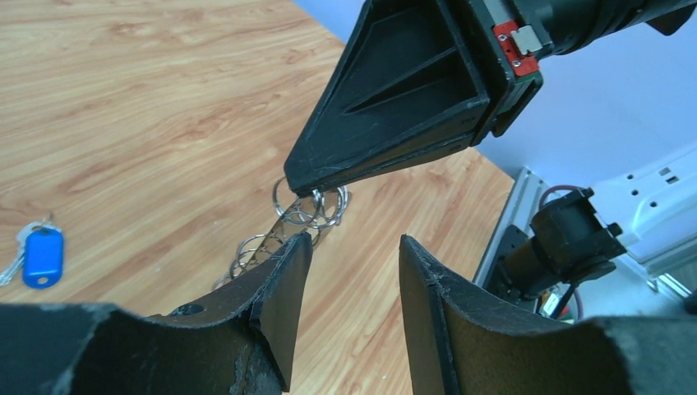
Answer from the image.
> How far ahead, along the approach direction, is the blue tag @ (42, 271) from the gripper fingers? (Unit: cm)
Approx. 4.0 cm.
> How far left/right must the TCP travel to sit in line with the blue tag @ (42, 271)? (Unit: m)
Just about 0.228 m left.
